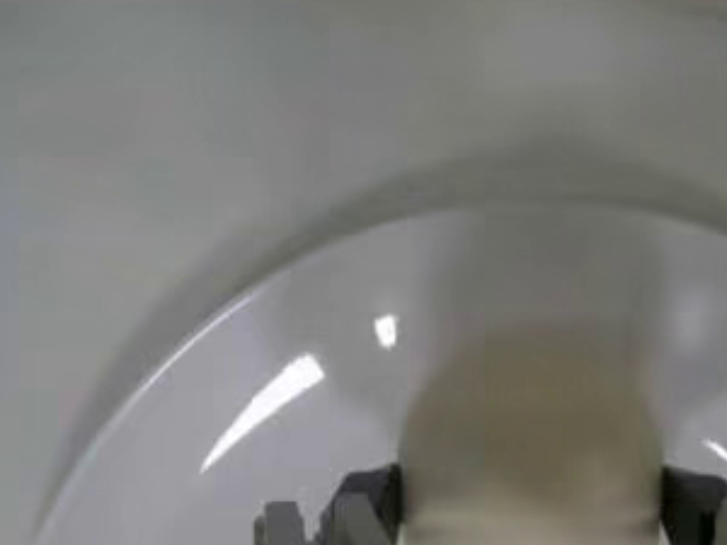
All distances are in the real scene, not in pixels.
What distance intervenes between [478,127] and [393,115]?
0.03 meters

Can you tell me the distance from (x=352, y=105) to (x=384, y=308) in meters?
0.07

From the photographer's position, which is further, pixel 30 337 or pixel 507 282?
pixel 30 337

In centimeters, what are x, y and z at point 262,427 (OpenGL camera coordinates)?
(-3.0, -4.8, -25.1)

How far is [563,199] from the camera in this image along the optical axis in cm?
25.7

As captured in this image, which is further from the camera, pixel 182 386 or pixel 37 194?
pixel 37 194

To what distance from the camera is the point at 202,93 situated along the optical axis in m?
0.28

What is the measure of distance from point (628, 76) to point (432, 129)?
69 millimetres

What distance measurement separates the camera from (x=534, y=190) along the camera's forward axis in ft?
0.85

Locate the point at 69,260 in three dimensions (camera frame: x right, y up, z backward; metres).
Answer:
(-0.094, 0.004, -0.279)

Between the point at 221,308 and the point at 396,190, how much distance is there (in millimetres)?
68

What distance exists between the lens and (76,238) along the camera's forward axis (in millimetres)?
279

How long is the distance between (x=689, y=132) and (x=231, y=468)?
0.18 m

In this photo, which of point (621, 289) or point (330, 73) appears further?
point (330, 73)

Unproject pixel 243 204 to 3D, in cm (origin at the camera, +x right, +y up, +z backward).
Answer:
(-3.8, 2.2, -27.3)

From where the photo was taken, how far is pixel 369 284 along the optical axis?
0.24 metres

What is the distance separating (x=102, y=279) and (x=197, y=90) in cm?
7.0

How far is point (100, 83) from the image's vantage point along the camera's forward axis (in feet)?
0.93

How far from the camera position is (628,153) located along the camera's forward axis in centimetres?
25.5

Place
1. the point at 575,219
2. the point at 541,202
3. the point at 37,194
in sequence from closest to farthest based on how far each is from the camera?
1. the point at 575,219
2. the point at 541,202
3. the point at 37,194

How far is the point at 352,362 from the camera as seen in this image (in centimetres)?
24.8

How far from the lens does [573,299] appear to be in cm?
23.8

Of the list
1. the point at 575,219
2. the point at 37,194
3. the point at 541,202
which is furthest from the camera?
the point at 37,194
